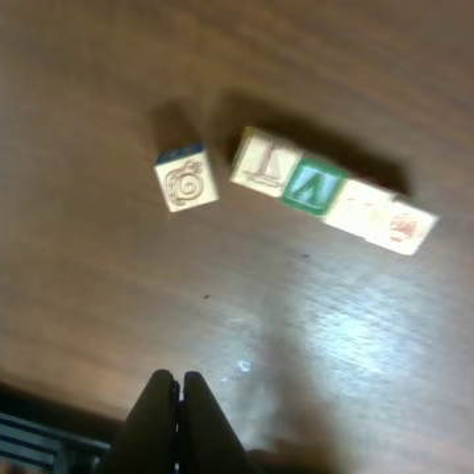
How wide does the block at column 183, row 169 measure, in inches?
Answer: 1.2 in
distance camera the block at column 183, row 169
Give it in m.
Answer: 0.249 m
